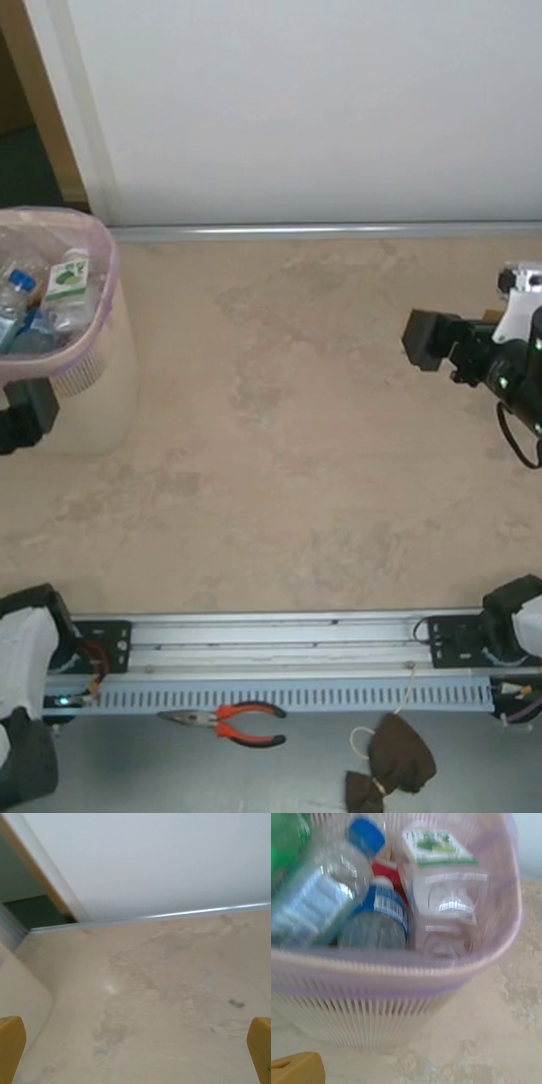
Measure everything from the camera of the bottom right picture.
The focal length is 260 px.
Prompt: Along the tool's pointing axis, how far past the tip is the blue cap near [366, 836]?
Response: 18.2 centimetres.

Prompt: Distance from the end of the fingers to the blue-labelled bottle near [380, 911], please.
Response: 17.2 centimetres.

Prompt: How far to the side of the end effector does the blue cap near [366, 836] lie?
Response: Left by 6.7 centimetres.

